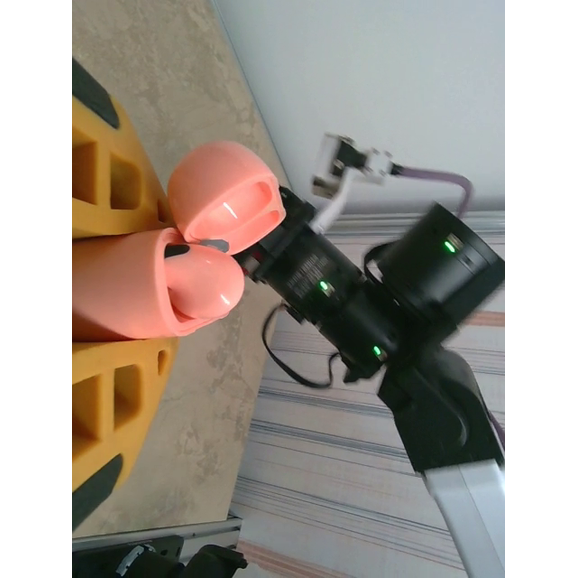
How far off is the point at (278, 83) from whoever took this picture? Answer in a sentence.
The z-distance from the camera to the point at (278, 83) is 0.73m.
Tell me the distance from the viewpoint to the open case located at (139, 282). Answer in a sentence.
From the viewpoint of this photo, the open case located at (139, 282) is 0.06m away.
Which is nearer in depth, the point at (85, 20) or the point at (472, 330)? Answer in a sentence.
Between the point at (85, 20) and the point at (472, 330), the one more in the foreground is the point at (85, 20).
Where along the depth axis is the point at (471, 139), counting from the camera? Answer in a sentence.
Looking through the camera, the point at (471, 139) is about 0.74m away.
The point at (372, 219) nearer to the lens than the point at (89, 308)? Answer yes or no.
no
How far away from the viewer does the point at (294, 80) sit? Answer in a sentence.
Measured from the camera, the point at (294, 80) is 0.72m away.
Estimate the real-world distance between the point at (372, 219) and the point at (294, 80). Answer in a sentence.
The straight-line distance between the point at (372, 219) and the point at (294, 80) is 0.40m.
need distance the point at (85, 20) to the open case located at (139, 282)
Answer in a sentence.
The distance from the point at (85, 20) to the open case located at (139, 282) is 0.43m.
